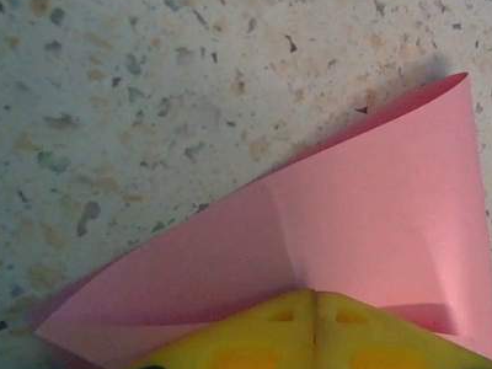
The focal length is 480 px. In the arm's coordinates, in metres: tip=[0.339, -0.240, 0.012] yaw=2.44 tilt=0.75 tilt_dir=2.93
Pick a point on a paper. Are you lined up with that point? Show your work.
Paper: at (372, 218)
Going straight down, the gripper lands at: (306, 314)
Error right in the image ≈ 0.016 m
Error up in the image ≈ 0.017 m
Image right, in the arm's axes = (cos(yaw), sin(yaw)) = (cos(2.44), sin(2.44)) = (-0.764, 0.645)
Image up, in the arm's axes = (-sin(yaw), cos(yaw)) = (-0.645, -0.764)
Move = error right × image right + error up × image up = 0.016 × (-0.764, 0.645) + 0.017 × (-0.645, -0.764) = (-0.023, -0.003) m
Target = tip + move = (0.339, -0.240) + (-0.023, -0.003) = (0.316, -0.243) m
Length of the move = √((-0.023)² + (-0.003)²) = 0.023 m
Lined up (within 0.02 m)? 0.023 ≥ 0.02, so no
